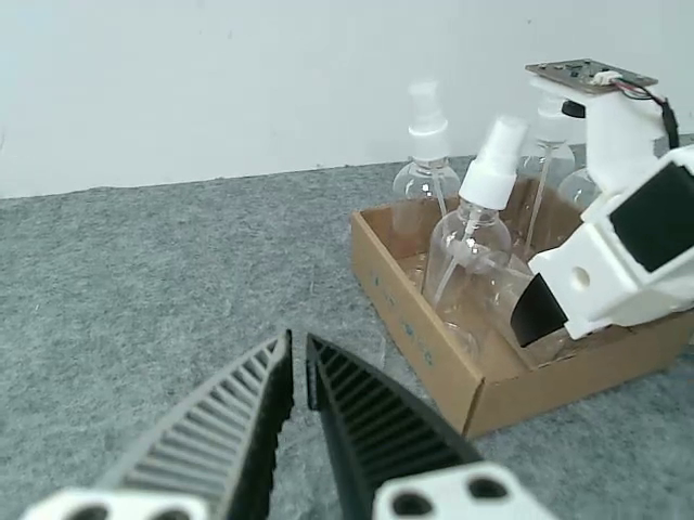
Say which is more distant from the camera: the spot at pixel 18,390 or the spot at pixel 228,272. Use a full sentence.
Of the spot at pixel 18,390 and the spot at pixel 228,272, the more remote from the camera is the spot at pixel 228,272.
Please identify which of the spot at pixel 663,458 and the spot at pixel 248,379 is nearest the camera. Use a full sentence.
In the comparison between the spot at pixel 663,458 and the spot at pixel 248,379, the closer to the camera is the spot at pixel 248,379.
Out of the spot at pixel 553,285 and the spot at pixel 143,346, which one is the farther away? Use a full sentence.
Out of the spot at pixel 553,285 and the spot at pixel 143,346, the one further from the camera is the spot at pixel 143,346.
Depth to the spot at pixel 293,478, please. Roughly is fine. Use a full sentence.
The camera depth at the spot at pixel 293,478 is 0.23 m.
